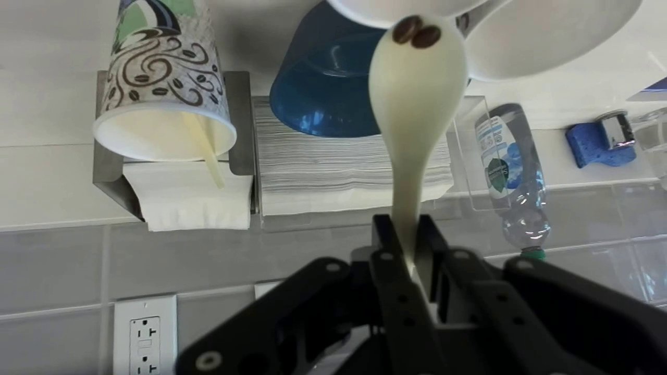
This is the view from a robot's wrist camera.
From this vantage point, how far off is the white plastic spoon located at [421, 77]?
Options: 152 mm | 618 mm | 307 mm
152 mm
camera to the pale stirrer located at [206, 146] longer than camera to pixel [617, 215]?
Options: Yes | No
No
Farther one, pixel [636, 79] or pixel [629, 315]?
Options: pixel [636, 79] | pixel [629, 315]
pixel [636, 79]
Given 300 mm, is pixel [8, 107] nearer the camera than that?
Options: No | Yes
No
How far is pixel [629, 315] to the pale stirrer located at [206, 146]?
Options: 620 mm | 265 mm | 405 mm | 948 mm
265 mm
